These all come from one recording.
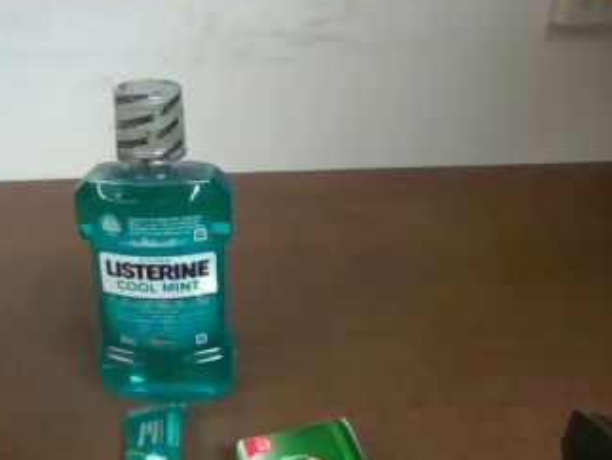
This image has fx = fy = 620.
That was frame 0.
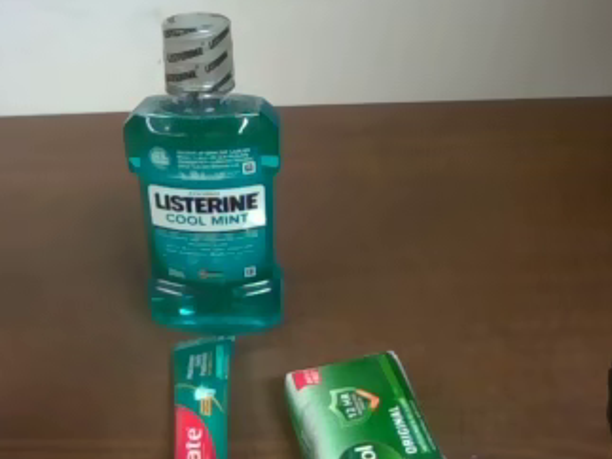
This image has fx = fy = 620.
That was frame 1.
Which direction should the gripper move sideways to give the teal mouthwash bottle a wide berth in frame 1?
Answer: right
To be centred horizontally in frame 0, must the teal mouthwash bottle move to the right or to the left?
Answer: right
